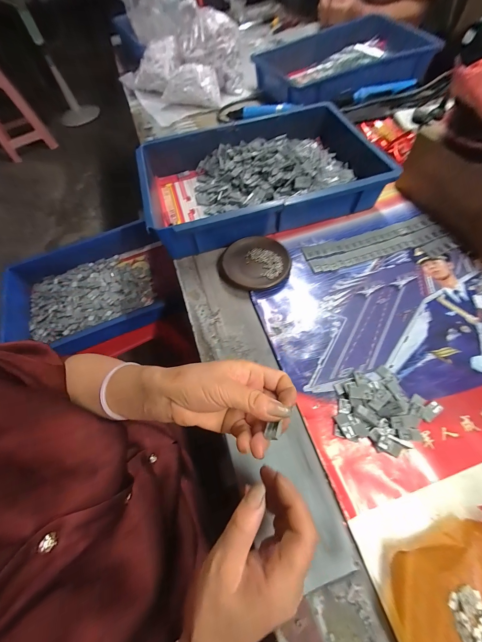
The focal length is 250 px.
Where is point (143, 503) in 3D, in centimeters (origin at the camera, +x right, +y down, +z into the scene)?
(-11.6, 21.8, 29.3)

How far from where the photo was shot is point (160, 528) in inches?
11.34

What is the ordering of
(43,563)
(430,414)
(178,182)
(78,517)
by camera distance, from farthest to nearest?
(178,182) → (430,414) → (78,517) → (43,563)

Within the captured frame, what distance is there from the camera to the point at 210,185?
1.747 ft

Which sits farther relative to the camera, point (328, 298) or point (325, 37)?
point (325, 37)

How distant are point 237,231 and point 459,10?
6.159ft

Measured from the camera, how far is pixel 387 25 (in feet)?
2.46

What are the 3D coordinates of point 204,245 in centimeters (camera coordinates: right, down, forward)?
(-6.4, -13.2, 43.0)

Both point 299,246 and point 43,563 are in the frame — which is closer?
point 43,563

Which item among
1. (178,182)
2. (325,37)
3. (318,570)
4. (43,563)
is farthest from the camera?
(325,37)

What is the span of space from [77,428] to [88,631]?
0.502 feet

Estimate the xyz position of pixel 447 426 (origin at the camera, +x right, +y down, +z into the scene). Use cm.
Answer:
(24.7, 12.7, 29.4)

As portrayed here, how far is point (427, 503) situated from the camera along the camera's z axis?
0.856 feet

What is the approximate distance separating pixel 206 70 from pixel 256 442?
0.96 metres

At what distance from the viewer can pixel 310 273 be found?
0.41m

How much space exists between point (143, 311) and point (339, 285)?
0.39 m

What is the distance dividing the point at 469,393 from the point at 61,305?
80.4cm

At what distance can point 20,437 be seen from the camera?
21.6cm

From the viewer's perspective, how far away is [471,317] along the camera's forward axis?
35.9 cm

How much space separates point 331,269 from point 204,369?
0.29 metres

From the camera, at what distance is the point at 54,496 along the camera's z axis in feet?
0.69

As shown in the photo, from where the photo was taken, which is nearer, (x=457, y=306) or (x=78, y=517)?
(x=78, y=517)

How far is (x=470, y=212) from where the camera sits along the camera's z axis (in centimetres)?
39.6
